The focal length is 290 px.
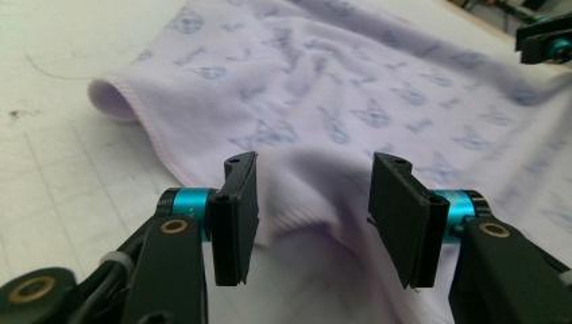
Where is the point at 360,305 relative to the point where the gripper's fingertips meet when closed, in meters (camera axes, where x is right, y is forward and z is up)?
(0.022, 0.010, -0.053)

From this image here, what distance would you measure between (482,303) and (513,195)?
17.0 cm

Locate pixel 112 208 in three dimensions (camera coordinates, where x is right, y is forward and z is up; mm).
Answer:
(-79, 133, -21)

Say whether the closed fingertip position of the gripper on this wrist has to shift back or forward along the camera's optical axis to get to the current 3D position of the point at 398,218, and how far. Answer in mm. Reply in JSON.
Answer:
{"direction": "back", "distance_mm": 30}

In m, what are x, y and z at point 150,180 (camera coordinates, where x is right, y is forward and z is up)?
(-0.068, 0.146, -0.009)

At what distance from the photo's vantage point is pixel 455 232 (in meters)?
0.07

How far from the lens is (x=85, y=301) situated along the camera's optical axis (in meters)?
0.06

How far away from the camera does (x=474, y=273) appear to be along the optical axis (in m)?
0.06

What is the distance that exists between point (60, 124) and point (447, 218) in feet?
0.60

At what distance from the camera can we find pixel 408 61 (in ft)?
0.91

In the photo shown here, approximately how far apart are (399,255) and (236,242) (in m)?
0.04

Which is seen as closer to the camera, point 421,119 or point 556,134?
point 421,119

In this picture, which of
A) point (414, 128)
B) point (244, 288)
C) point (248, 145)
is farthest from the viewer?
point (414, 128)

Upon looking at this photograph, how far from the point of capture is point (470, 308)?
66 millimetres

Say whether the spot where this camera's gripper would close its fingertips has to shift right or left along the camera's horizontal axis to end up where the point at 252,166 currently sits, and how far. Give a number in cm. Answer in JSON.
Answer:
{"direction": "left", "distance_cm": 2.0}

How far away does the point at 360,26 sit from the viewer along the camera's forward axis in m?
0.28

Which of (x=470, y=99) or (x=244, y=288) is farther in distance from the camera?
(x=470, y=99)

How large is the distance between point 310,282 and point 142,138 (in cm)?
11.6

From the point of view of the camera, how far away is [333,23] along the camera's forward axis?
0.927ft

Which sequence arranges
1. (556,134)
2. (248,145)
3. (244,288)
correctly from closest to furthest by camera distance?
(244,288) < (248,145) < (556,134)

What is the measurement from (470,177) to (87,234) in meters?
0.22

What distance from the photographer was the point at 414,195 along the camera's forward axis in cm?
7.6

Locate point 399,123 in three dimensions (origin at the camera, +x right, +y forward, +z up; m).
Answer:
(0.084, 0.215, 0.028)

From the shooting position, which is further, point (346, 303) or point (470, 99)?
point (470, 99)

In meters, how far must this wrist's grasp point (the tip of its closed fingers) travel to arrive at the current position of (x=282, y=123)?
0.08

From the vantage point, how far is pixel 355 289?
0.13 m
